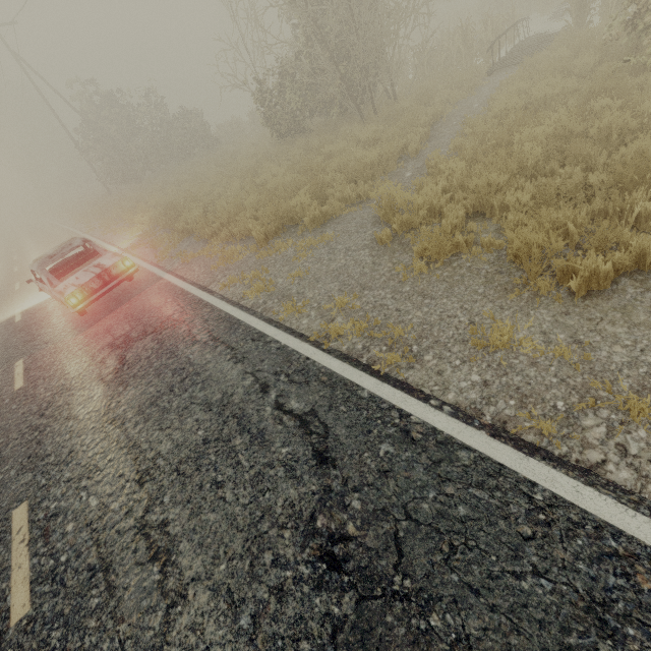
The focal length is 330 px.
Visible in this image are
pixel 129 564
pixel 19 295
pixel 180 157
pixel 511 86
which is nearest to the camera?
pixel 129 564

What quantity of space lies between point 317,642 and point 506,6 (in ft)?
101

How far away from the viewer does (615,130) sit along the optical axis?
5.54m

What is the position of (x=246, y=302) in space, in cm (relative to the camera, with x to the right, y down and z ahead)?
(-148, -43, 611)

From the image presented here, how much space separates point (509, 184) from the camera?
564 centimetres

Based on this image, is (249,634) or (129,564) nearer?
(249,634)

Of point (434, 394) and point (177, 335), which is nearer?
point (434, 394)

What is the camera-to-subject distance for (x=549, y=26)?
16.5 metres

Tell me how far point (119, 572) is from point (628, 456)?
4248mm

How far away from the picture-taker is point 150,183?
80.7ft

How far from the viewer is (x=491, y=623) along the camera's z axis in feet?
6.21

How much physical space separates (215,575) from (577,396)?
338 cm

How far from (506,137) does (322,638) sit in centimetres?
806

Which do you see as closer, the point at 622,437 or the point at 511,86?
the point at 622,437

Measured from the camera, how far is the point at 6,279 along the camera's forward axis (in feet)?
52.6

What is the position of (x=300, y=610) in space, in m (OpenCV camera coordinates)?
(-0.17, 1.95, 2.23)

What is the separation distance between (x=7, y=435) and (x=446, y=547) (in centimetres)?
662

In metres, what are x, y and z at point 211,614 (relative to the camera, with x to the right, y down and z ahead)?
(-0.84, 2.12, 2.38)

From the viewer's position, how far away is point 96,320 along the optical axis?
25.0 feet

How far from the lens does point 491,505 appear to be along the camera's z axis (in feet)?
7.67

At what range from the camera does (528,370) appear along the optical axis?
10.4 feet

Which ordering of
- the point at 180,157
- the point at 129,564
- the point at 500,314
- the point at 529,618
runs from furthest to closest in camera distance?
1. the point at 180,157
2. the point at 500,314
3. the point at 129,564
4. the point at 529,618

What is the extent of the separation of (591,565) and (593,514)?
1.02ft
